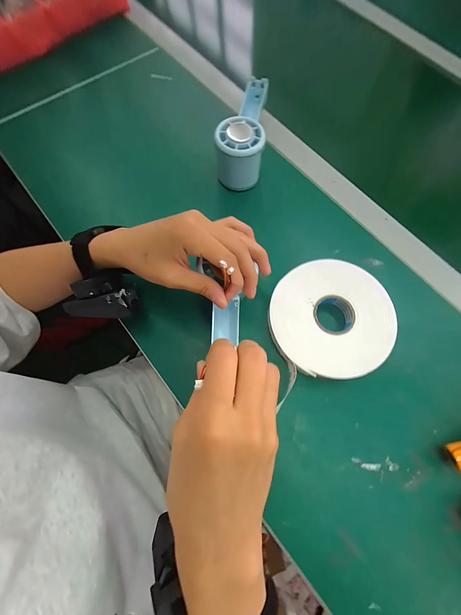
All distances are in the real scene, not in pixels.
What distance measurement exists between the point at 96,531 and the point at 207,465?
159mm

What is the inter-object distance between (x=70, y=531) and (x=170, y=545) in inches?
3.19

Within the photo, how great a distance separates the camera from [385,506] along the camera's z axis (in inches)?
8.77

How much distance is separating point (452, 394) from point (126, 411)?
40.2 centimetres

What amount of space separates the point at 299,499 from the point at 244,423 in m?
0.161

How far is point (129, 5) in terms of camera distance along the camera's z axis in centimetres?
46.0

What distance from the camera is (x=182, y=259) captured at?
0.202 meters

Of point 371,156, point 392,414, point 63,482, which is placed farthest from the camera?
point 371,156

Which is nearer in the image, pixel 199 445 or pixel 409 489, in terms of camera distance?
pixel 199 445

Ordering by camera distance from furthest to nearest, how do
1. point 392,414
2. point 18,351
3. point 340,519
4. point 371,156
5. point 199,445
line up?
1. point 371,156
2. point 18,351
3. point 392,414
4. point 340,519
5. point 199,445

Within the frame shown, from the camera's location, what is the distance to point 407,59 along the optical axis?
0.685 metres

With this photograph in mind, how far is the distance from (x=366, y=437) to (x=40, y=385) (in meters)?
0.352

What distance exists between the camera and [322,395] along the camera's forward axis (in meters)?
0.252

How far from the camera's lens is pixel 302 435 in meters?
0.237

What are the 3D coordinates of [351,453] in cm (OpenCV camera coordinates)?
(11.6, 13.8, 23.4)

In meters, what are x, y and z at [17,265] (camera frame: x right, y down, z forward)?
(-0.241, -0.047, 0.295)

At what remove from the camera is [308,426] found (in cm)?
24.1

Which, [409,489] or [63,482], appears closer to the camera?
[63,482]

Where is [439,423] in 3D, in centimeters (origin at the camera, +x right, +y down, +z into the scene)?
(20.9, 11.5, 24.3)

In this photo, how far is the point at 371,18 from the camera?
58.3 cm

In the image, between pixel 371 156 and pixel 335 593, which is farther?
pixel 371 156

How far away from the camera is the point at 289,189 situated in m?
0.385

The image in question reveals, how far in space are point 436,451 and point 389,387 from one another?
0.218 ft
